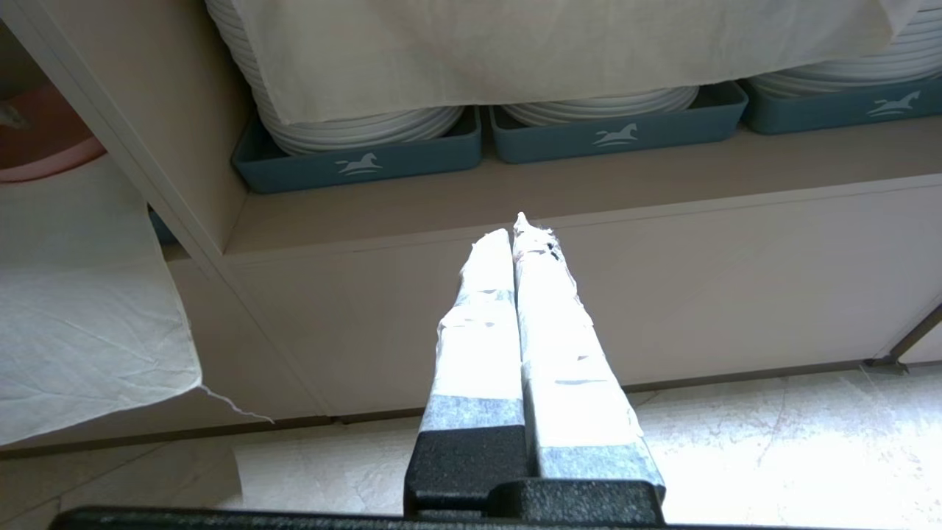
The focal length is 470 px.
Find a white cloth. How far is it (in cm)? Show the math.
Pixel: (96, 343)
Edges: (38, 181), (102, 414)
Size in pixels = sqrt((102 - 38)^2 + (414 - 181)^2) = 242 px
Real size: about 24.1 cm
Depth = focal length * real size / size in pixels = 470 * 24.1 / 242 = 46.8 cm
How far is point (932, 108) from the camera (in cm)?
49.5
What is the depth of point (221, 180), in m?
0.469
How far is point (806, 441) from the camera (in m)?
0.685
